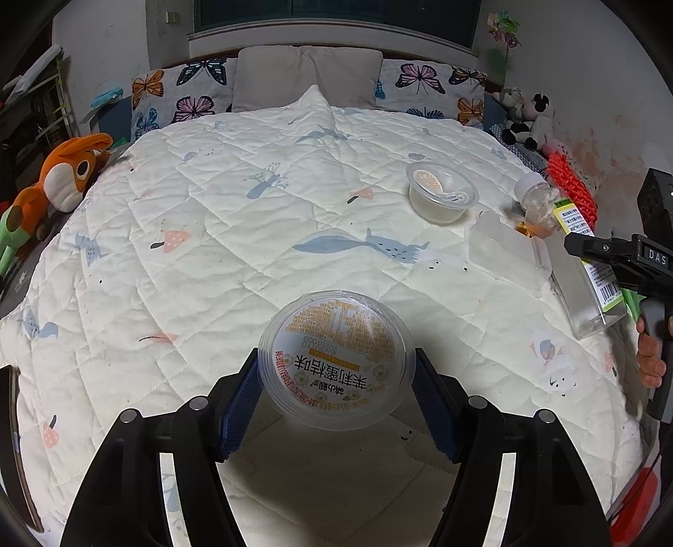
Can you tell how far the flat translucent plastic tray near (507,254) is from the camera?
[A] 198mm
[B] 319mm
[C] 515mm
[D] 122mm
A
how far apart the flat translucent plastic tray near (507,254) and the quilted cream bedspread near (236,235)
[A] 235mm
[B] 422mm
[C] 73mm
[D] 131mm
A
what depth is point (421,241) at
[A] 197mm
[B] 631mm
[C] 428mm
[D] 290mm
A
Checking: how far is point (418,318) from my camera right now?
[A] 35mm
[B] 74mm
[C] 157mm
C
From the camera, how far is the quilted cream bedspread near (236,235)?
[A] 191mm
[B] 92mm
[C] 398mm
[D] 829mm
A
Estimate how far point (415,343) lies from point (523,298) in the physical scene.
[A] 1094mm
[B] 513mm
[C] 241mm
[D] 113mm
D
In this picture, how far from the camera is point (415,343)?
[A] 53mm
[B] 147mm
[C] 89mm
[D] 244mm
B
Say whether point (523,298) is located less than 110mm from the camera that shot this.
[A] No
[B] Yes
A
